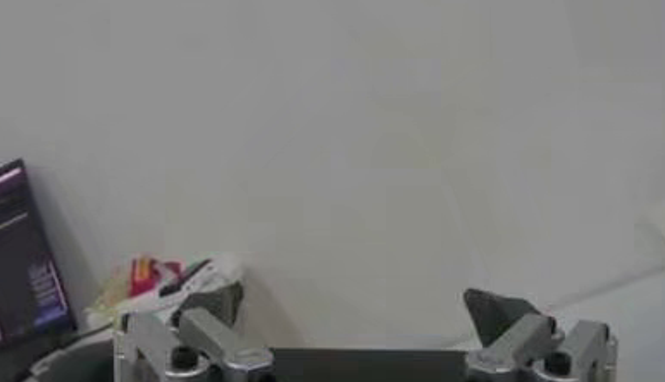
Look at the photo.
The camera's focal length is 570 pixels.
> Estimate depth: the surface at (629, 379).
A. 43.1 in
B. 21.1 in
B.
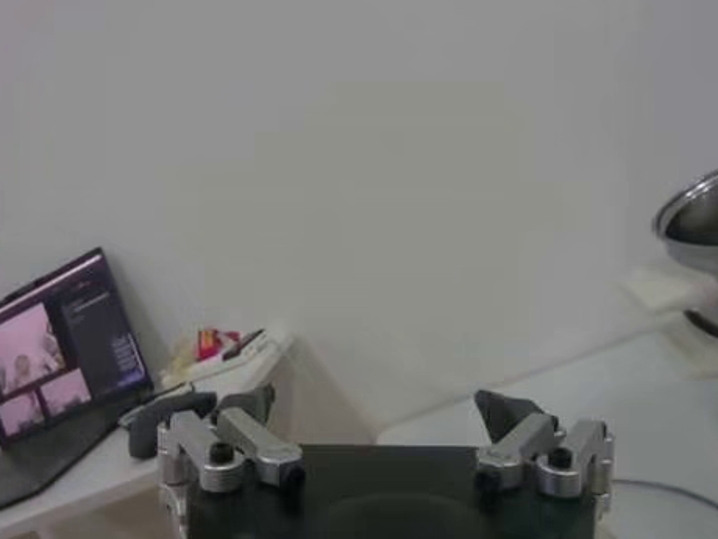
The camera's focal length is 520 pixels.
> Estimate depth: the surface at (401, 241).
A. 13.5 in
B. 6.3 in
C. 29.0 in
C.
